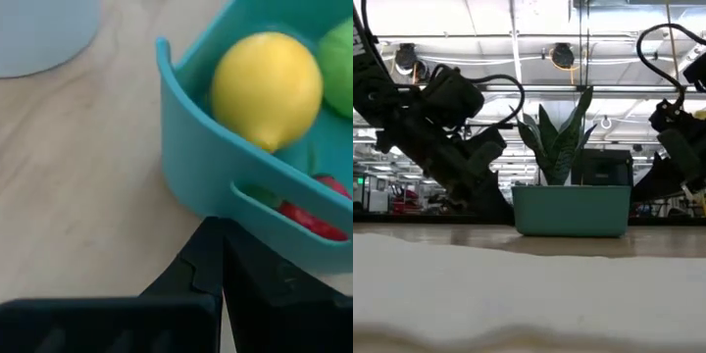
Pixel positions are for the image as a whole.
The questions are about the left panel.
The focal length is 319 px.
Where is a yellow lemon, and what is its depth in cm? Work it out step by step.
Position in the image: (267, 88)
Endpoints: (220, 58), (315, 117)
Size in the image = sqrt((315 - 220)^2 + (117 - 58)^2) = 112 px
Real size: about 4.2 cm
Distance = focal length * real size / size in the image = 319 * 4.2 / 112 = 12.0 cm
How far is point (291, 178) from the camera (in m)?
0.074
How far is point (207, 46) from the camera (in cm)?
11.8
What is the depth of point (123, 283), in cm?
10.6
